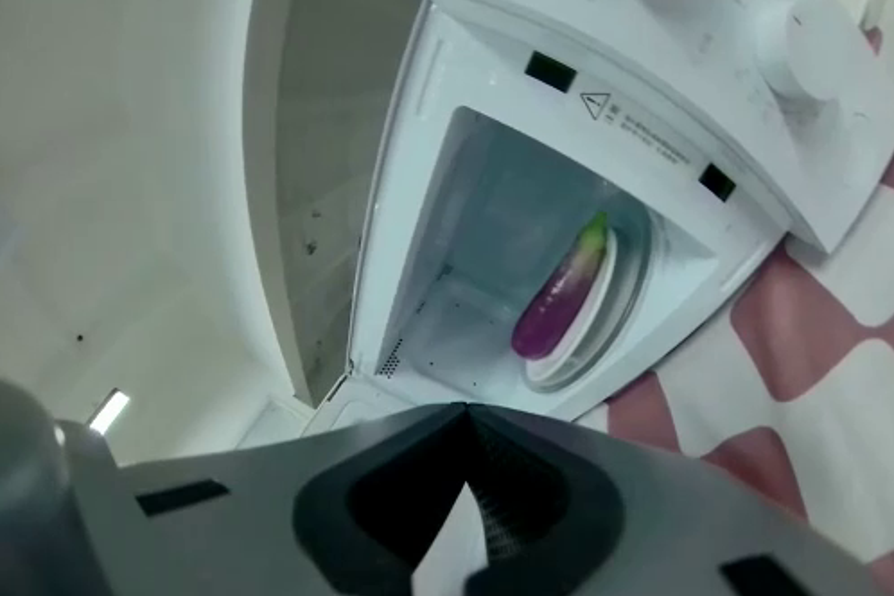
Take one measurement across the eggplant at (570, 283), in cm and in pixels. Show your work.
Actual span ≈ 16.3 cm
Endpoints: (521, 357), (606, 230)
Apparent span = √((606 − 521)² + (357 − 230)²) = 153 px
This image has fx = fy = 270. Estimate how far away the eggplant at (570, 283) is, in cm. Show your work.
Distance from the camera = focal length × actual span ÷ apparent span = 270 × 16.3 ÷ 153 = 28.8 cm
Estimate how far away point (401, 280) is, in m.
0.199
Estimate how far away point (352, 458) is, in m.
0.061
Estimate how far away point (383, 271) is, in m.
0.194
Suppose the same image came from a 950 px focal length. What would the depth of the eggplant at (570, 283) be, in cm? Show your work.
Distance from the camera = focal length × actual span ÷ apparent span = 950 × 16.3 ÷ 153 = 101.2 cm
